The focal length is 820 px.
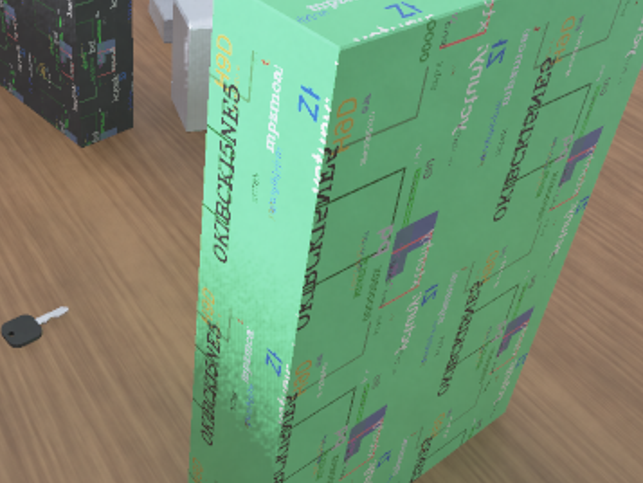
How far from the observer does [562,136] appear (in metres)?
0.365

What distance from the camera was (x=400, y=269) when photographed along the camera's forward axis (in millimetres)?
329

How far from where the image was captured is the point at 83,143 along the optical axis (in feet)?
2.269

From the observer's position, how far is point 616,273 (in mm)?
658

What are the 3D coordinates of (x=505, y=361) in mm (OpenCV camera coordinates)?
(102, 66, 481)

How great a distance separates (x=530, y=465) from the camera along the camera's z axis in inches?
20.03

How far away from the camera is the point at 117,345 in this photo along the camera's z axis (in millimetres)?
533

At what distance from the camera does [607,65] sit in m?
0.357

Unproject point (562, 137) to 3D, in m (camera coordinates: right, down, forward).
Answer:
(0.104, -0.045, 0.366)

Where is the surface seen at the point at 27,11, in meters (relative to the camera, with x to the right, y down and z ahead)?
(-0.247, -0.193, 0.662)

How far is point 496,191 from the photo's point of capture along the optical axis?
0.350 meters

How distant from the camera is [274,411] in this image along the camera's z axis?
1.095ft
